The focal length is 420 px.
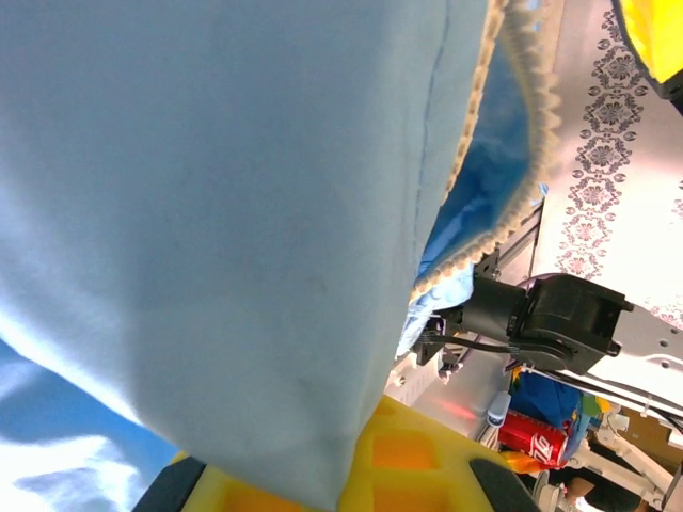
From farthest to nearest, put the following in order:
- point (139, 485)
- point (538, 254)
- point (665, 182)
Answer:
1. point (538, 254)
2. point (665, 182)
3. point (139, 485)

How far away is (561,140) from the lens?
64.2 centimetres

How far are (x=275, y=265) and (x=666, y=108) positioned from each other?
691 millimetres

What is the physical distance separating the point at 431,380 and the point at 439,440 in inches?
16.97

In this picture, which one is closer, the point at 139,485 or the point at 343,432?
the point at 343,432

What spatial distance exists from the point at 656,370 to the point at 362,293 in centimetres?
39.0

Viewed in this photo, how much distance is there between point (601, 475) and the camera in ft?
3.850

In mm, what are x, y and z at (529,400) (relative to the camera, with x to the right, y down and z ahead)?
(371, 268, 792)

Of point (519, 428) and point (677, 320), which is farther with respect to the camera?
point (519, 428)

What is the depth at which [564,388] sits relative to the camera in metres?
0.783

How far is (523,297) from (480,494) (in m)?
0.406

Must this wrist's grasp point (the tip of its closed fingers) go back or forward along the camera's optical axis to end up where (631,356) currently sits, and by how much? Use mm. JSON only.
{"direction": "forward", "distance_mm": 258}

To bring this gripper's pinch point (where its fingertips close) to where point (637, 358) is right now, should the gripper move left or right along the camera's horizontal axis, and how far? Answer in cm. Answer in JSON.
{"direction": "right", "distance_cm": 25.4}

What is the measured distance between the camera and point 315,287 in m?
0.067

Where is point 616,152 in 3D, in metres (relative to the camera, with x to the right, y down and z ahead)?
(0.409, -0.156, 0.602)

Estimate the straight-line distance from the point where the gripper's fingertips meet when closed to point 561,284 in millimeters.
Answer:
369

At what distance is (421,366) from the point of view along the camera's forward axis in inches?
17.28

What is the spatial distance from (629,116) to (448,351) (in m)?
0.423

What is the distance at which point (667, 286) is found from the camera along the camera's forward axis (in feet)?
2.006

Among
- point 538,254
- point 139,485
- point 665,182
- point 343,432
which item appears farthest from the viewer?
point 538,254

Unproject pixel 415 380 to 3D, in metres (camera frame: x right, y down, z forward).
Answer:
(0.085, 0.126, 0.438)

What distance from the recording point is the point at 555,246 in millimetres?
698

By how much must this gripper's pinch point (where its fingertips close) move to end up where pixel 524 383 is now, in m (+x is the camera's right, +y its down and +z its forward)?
(0.367, 0.205, 0.713)

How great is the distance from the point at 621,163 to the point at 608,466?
93.0 centimetres

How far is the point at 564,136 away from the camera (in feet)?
2.091

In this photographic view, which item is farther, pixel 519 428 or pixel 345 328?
pixel 519 428

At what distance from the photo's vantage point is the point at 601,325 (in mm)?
363
